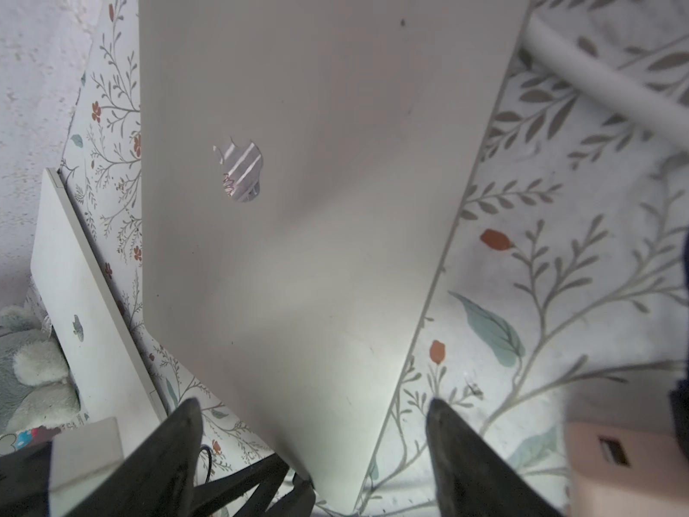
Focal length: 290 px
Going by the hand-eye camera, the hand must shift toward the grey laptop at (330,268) up.
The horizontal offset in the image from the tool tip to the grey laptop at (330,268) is 0.006 m to the right.
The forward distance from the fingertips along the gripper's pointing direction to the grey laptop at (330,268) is 0.052 m.
